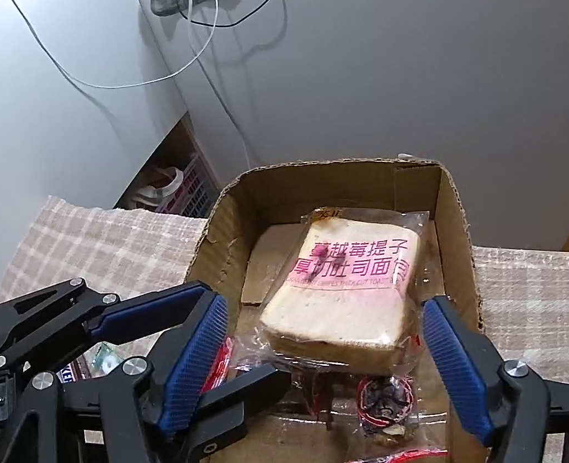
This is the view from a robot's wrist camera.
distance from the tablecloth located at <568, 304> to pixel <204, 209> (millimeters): 847
